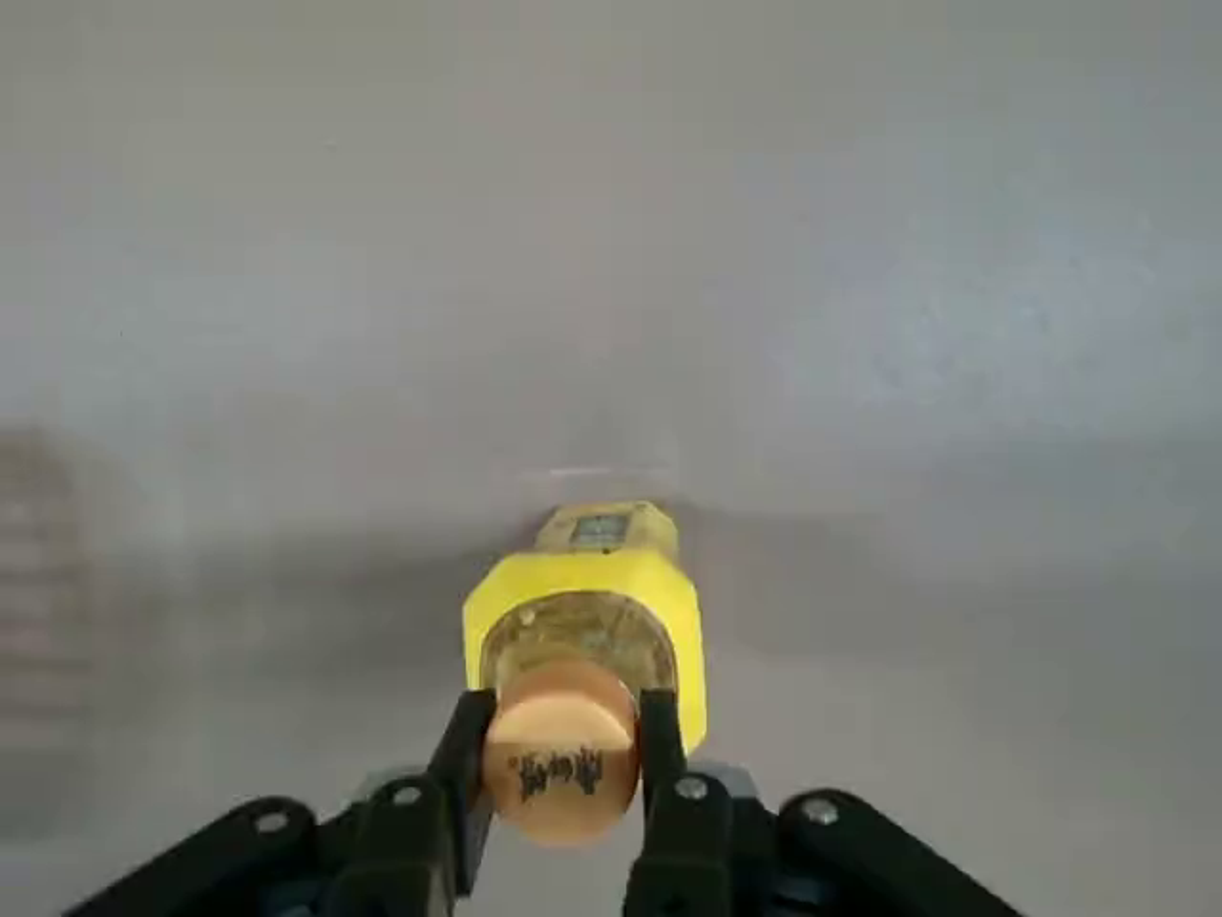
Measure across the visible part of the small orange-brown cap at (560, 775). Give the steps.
True size ~ 3.2 cm
Edge pixels: (560, 661), (560, 845)
Apparent size = 845 - 661 = 184 px
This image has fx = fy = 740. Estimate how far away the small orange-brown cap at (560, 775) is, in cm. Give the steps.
Depth = focal length * true size / apparent size = 740 * 3.2 / 184 = 12.9 cm
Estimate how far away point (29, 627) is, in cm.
37.0
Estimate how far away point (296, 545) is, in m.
0.360
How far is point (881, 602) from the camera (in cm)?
34.6
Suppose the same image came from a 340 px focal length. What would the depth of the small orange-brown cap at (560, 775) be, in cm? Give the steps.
Depth = focal length * true size / apparent size = 340 * 3.2 / 184 = 5.9 cm
